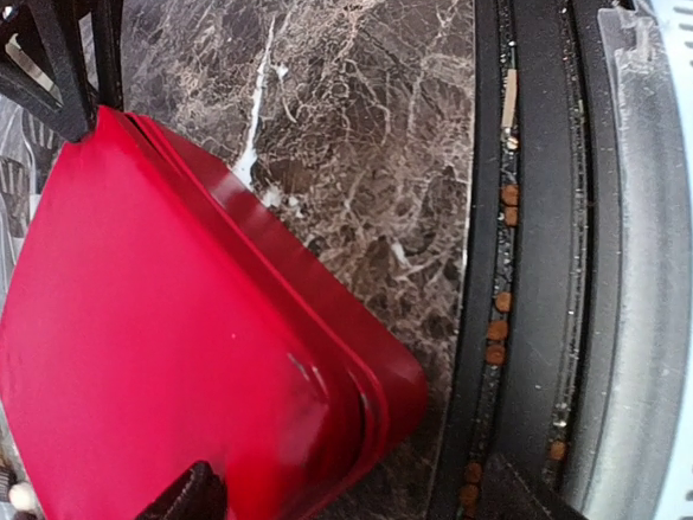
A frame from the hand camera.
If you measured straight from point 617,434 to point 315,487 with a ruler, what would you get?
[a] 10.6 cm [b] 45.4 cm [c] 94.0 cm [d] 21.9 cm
[a] 10.6 cm
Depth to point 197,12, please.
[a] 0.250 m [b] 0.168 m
[a] 0.250 m
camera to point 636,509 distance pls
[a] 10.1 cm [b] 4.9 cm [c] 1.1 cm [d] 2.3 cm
[a] 10.1 cm
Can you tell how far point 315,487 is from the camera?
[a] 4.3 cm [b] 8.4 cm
[b] 8.4 cm
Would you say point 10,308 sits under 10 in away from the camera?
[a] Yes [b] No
[a] Yes
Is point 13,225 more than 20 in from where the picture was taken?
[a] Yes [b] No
[b] No
